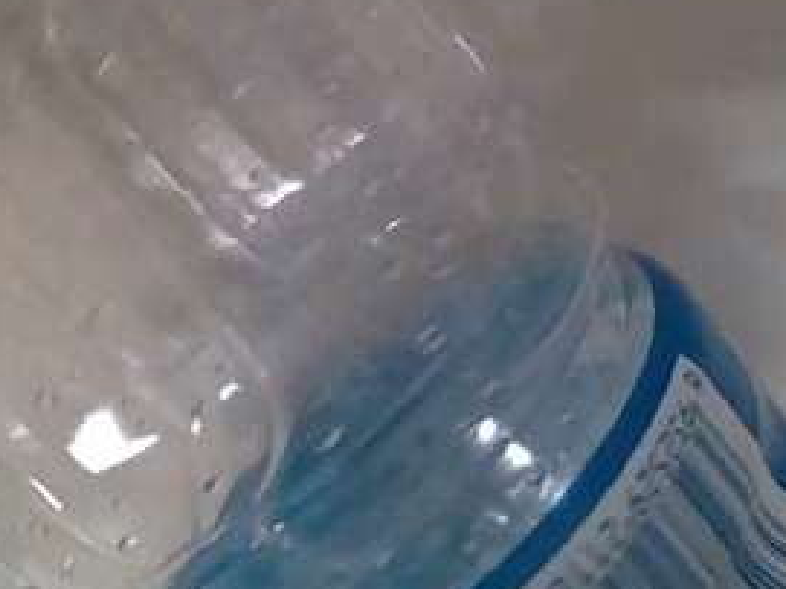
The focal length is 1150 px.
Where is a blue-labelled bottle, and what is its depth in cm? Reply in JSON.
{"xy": [36, 94], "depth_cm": 13.3}
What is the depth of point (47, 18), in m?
0.13
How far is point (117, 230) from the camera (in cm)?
13.6
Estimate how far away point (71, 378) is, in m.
0.14
